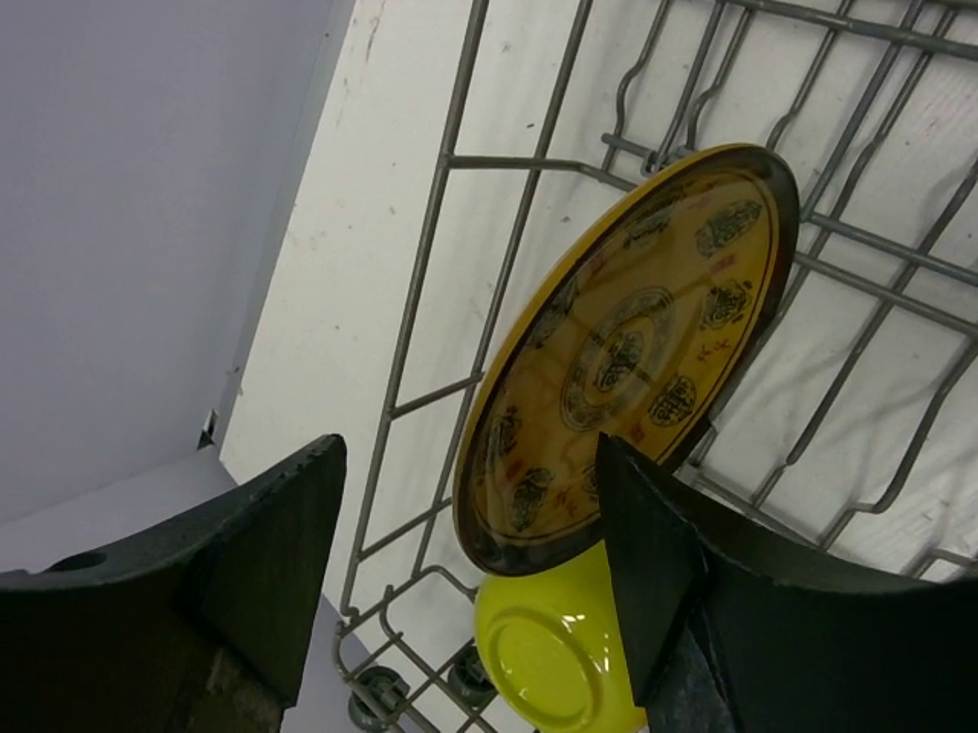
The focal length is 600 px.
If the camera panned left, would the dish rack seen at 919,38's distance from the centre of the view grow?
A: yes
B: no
A
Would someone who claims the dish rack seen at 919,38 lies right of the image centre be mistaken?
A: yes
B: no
B
